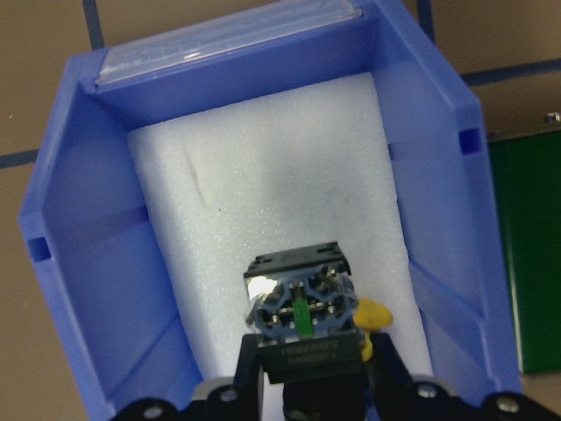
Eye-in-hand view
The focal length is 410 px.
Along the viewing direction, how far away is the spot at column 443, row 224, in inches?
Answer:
8.2 inches.
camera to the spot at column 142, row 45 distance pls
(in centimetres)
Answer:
24.9 centimetres.
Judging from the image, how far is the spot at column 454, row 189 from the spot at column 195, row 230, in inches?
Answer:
6.9 inches.
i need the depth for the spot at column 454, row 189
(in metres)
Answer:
0.183 metres.
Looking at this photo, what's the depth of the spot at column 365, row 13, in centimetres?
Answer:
22.8 centimetres.
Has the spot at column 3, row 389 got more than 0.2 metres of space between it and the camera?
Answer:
Yes.
